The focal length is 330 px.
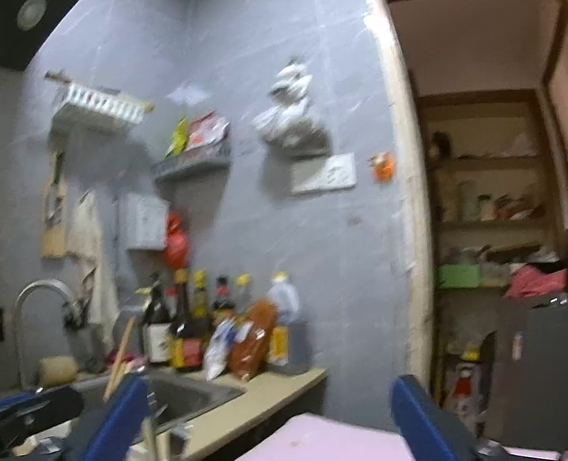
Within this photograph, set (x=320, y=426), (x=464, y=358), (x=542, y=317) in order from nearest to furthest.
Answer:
(x=320, y=426) → (x=542, y=317) → (x=464, y=358)

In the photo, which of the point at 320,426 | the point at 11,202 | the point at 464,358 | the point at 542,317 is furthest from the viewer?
the point at 464,358

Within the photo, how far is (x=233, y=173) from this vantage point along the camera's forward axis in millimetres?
1020

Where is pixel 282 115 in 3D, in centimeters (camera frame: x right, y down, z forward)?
(-0.2, -30.7, 85.3)

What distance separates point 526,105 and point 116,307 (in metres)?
2.423

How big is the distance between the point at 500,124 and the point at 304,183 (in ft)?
5.608

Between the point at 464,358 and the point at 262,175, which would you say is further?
the point at 464,358

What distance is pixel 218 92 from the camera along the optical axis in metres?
1.093

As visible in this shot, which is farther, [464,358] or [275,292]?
[464,358]

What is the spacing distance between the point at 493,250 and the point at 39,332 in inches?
83.43

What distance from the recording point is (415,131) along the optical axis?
0.802m

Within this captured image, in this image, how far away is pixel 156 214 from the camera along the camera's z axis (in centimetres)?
96.2

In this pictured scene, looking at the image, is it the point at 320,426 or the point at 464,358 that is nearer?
the point at 320,426

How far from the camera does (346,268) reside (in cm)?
82.0

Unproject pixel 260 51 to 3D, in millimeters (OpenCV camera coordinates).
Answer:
(-71, -618, 1025)

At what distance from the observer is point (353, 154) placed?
841 mm

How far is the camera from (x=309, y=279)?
0.863 meters

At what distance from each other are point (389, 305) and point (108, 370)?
29.92 inches

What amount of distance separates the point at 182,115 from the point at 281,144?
535mm

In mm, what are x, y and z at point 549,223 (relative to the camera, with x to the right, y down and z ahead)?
(1598, -120, 1541)

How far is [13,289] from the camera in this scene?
23.52 inches

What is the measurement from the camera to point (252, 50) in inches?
41.06

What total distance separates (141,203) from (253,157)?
14.13 inches
